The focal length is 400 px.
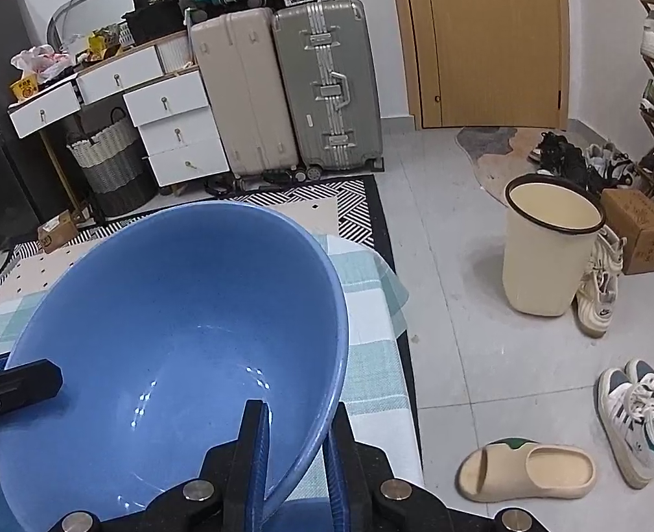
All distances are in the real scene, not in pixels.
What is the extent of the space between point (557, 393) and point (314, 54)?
1484 millimetres

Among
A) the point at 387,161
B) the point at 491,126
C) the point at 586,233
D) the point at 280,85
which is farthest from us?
the point at 491,126

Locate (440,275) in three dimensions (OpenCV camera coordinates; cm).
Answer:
(36.0, 2.4, 122.6)

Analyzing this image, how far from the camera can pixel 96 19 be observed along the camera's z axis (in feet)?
5.45

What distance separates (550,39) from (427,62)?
87.3cm

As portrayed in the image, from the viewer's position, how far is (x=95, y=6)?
160.9cm

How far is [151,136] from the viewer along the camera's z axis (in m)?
1.72

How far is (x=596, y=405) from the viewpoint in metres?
0.77

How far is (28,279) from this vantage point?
5.369ft

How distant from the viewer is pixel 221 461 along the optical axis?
0.09 m

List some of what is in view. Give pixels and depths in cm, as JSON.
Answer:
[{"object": "floor", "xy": [528, 416], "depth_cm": 79.6}, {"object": "bowl", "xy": [175, 347], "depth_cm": 21.2}, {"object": "cream bin", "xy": [549, 251], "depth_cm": 88.3}]

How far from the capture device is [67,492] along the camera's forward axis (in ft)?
0.45

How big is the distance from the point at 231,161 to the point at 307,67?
585mm

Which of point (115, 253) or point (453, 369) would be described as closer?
point (115, 253)

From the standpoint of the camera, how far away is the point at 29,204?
185.0cm

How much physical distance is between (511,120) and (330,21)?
148.9 centimetres

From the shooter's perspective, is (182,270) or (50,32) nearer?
(182,270)

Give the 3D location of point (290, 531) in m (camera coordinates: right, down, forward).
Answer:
(-0.020, 0.161, 0.203)
